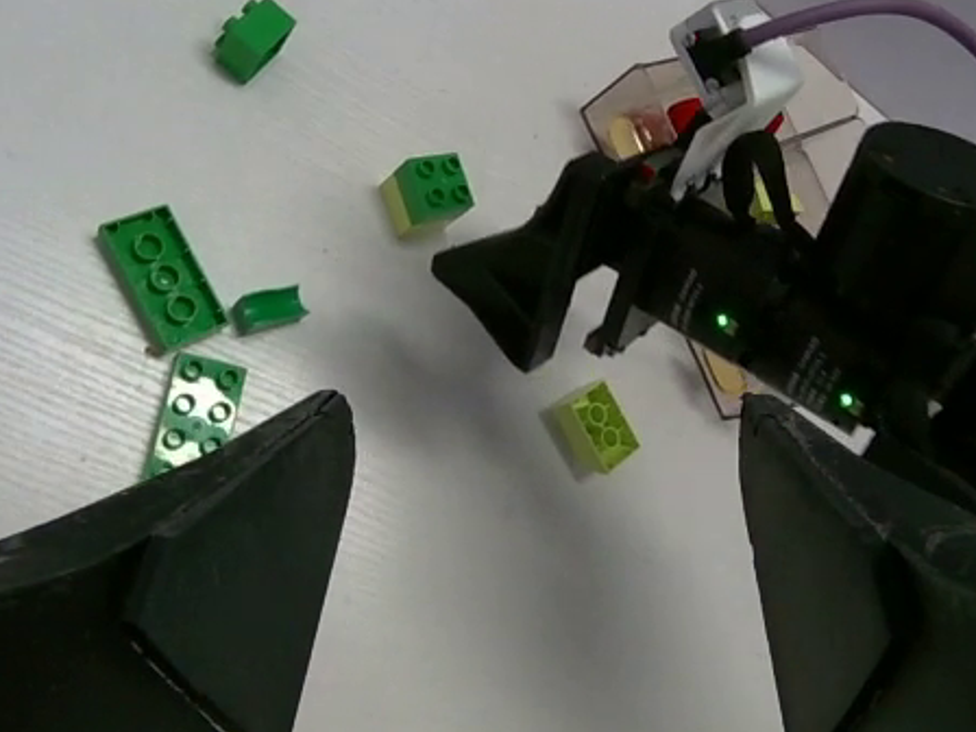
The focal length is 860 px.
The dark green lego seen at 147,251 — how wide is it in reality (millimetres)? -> 34 mm.
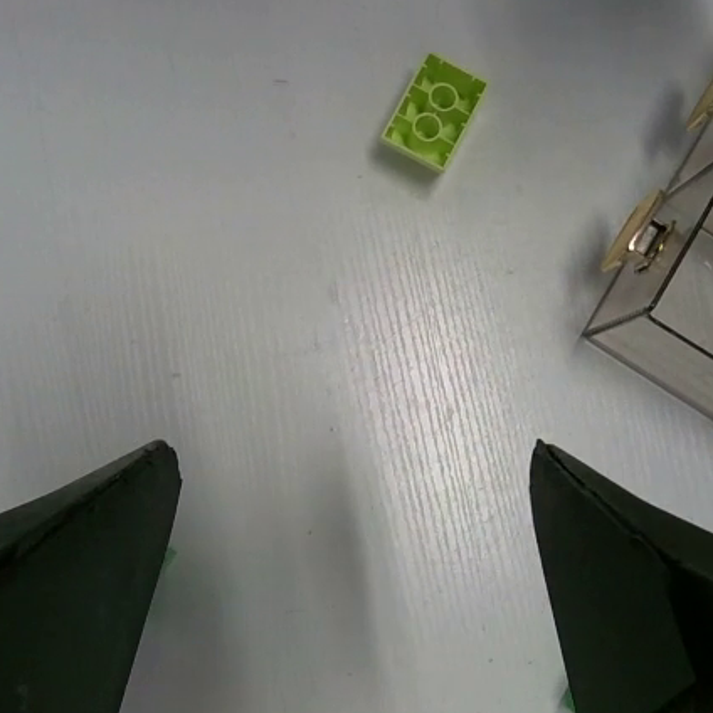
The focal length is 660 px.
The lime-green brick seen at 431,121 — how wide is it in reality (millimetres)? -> 32 mm.
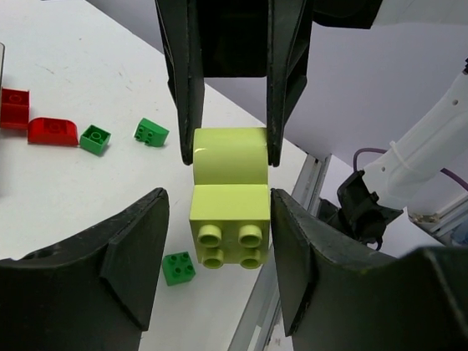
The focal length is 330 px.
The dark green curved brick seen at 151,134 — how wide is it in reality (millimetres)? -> 49 mm.
